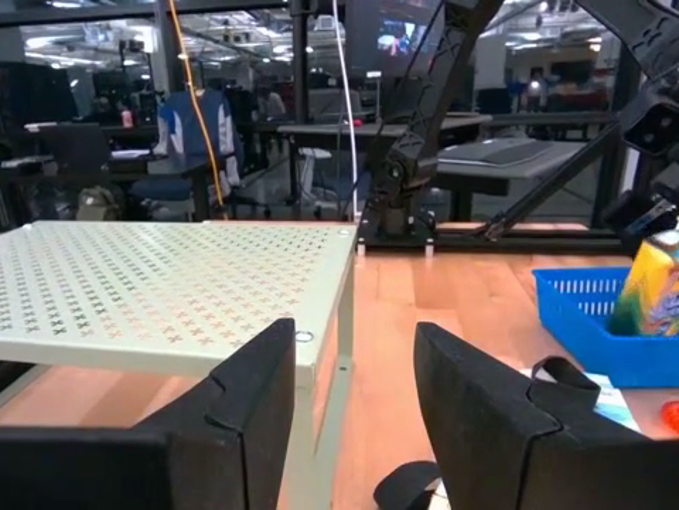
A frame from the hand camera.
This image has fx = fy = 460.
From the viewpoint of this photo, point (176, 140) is 206.6 cm away.
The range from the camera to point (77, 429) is 3.5 cm.
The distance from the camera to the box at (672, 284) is 36.9 cm.
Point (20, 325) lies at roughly 22.4 cm from the camera.
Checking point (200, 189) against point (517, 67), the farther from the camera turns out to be point (517, 67).
